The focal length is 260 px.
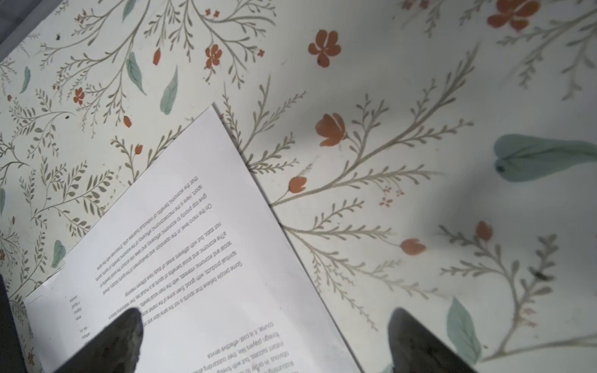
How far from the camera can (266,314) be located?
15.3 cm

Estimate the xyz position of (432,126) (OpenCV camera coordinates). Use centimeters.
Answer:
(5.8, -2.5, 12.1)

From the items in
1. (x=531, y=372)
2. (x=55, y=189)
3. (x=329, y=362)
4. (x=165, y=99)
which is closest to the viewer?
(x=531, y=372)

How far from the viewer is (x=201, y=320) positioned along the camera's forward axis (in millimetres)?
169

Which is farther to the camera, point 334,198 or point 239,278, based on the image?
point 239,278

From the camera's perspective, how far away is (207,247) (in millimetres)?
164

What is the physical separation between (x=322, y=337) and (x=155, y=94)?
0.181m

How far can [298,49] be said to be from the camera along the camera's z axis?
0.136m

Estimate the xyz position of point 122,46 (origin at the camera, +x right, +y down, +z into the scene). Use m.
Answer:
(-0.134, -0.100, 0.176)

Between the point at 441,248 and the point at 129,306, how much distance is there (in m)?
0.220

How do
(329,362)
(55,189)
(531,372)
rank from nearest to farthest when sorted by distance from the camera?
(531,372)
(329,362)
(55,189)

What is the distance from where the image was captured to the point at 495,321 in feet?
0.393

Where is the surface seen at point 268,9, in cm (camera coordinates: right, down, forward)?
(-1.7, -9.3, 13.9)

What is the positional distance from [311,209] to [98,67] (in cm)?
20.2

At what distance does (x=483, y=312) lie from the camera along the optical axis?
0.121 m

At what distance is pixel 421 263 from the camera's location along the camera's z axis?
0.415 feet

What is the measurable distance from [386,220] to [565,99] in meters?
0.076

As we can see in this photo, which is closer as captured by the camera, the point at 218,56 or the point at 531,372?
the point at 531,372

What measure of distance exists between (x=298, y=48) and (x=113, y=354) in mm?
144

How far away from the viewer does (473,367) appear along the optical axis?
0.405 ft

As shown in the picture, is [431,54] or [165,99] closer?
[431,54]

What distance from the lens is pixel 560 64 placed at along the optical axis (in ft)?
0.352

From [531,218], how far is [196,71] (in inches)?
7.16
